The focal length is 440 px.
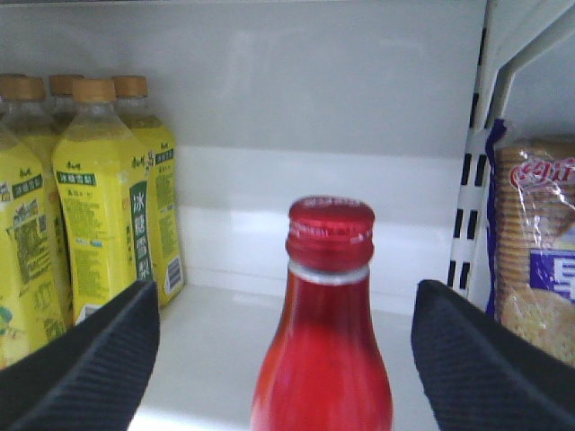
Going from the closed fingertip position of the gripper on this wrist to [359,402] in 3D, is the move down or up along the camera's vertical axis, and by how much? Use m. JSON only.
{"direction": "down", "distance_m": 0.033}

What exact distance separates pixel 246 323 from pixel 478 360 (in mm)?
363

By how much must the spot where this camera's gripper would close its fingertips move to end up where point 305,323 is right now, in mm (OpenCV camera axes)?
(6, 10, 24)

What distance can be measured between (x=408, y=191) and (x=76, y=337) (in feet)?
1.164

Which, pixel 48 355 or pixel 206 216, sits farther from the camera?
pixel 206 216

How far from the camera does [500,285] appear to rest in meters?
0.321

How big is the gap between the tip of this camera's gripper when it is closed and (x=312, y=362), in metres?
0.030

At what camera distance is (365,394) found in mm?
144

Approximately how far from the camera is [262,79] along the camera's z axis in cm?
40.9

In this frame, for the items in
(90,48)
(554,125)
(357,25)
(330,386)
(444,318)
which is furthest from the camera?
(90,48)

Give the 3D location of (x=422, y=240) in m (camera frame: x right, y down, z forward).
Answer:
(0.125, 0.036, 0.414)

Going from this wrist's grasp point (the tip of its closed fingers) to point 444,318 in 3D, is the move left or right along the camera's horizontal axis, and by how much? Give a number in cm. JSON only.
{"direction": "right", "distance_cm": 3.5}

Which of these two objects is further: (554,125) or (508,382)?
(554,125)

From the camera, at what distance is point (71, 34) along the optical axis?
0.437 meters

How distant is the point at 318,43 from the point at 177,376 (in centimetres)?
30.1

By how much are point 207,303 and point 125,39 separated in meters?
0.273

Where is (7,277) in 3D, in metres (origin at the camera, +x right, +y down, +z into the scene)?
(-0.187, 0.051, 0.300)

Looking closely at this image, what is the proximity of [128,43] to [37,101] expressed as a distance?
11.1 centimetres

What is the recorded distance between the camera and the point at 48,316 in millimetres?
334

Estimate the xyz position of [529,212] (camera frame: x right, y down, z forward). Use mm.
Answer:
(166, 7, 309)

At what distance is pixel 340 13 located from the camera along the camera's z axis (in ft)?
1.235

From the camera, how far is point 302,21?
0.386 m

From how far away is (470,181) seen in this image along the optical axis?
0.391 metres

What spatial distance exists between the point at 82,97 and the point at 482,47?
313 millimetres

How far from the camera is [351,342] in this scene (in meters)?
0.146

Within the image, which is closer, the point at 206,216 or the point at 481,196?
the point at 481,196

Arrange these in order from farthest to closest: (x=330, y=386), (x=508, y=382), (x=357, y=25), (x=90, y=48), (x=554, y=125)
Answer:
(x=90, y=48) > (x=357, y=25) > (x=554, y=125) > (x=330, y=386) > (x=508, y=382)
